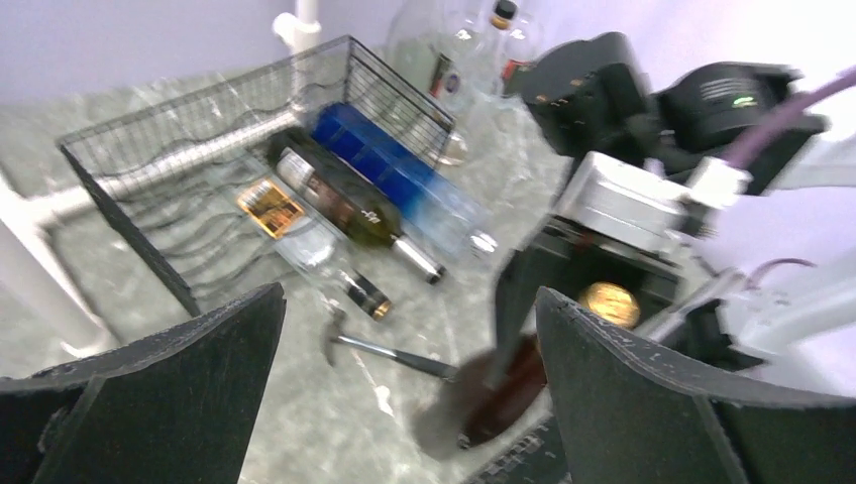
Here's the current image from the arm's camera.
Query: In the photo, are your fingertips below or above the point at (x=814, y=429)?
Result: The fingertips appear above the point at (x=814, y=429) in the photo.
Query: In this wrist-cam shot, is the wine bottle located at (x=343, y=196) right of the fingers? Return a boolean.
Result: false
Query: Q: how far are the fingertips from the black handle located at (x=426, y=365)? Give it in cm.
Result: About 39.4 centimetres from the black handle located at (x=426, y=365).
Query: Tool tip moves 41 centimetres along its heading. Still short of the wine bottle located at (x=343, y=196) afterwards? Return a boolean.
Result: false
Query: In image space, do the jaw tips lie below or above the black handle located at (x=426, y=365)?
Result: The jaw tips appear above the black handle located at (x=426, y=365) in the picture.
